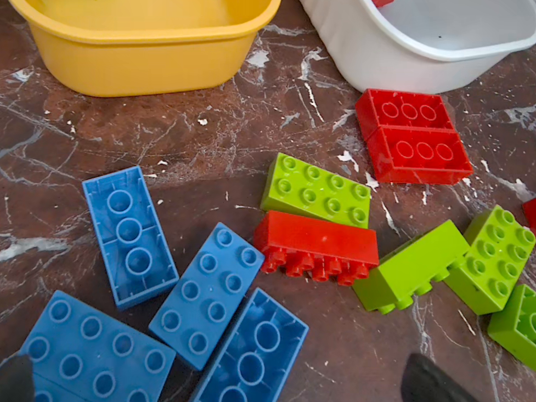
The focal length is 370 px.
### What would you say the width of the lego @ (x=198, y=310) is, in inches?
roughly 1.3in

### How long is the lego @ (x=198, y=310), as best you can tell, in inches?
roughly 2.5in

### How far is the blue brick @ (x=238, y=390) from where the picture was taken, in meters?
roughly 0.169m

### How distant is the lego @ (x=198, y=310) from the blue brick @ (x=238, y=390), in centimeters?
roughly 3.8cm

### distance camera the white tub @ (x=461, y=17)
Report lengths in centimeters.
roughly 34.4cm

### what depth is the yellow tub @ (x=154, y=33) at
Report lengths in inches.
roughly 7.8in

